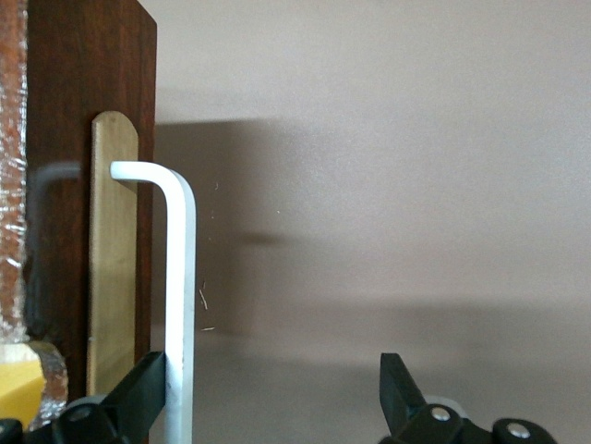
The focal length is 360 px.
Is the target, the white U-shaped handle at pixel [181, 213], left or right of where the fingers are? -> Hmm, left.
